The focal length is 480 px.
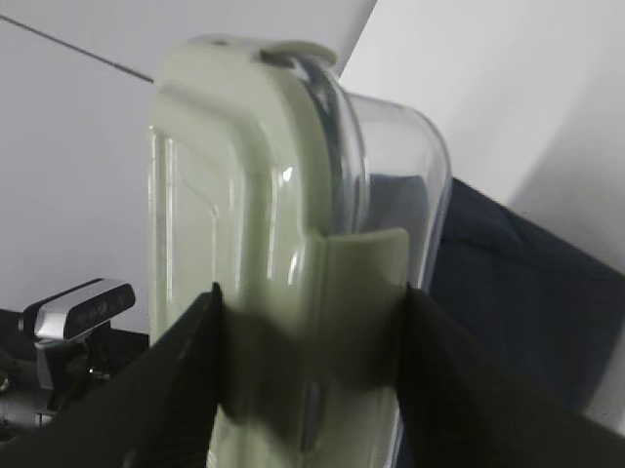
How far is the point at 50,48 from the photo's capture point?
27.01 inches

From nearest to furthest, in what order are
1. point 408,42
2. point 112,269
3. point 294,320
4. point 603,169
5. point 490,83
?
point 294,320 → point 603,169 → point 490,83 → point 408,42 → point 112,269

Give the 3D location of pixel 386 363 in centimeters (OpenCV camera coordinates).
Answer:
(1.6, 3.3, 10.7)

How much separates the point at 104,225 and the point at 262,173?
0.803 m

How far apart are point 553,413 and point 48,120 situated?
2.653ft

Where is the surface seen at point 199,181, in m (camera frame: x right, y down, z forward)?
(-0.030, -0.009, 0.124)

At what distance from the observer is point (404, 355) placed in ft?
0.342

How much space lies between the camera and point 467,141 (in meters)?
0.479

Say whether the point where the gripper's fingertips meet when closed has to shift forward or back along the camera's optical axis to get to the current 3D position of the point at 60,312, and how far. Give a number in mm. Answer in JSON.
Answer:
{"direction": "forward", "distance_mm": 231}

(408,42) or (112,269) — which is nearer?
(408,42)

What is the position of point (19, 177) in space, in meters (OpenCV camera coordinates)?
(-0.461, -0.060, 0.754)

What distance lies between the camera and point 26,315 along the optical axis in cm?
35.3

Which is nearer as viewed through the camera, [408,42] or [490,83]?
[490,83]

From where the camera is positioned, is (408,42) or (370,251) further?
(408,42)

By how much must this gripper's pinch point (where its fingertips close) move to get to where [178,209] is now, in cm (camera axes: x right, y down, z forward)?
(-3.9, -2.8, 2.0)

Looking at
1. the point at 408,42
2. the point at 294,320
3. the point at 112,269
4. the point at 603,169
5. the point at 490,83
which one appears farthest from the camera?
the point at 112,269

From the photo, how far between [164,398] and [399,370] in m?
0.055

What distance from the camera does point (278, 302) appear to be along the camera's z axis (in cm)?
9.6

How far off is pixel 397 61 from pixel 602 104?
315 mm

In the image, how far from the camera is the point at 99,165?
0.773 m

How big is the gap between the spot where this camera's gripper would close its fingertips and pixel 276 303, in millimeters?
27

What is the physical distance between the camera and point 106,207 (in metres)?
0.806

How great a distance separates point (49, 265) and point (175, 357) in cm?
85.9

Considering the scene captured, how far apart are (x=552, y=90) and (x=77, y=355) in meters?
0.450

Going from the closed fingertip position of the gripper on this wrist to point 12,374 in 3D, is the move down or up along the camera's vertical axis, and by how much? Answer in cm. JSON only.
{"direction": "down", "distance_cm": 10.4}

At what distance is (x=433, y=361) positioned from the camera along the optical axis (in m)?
0.087

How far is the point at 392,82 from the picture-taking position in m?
0.636
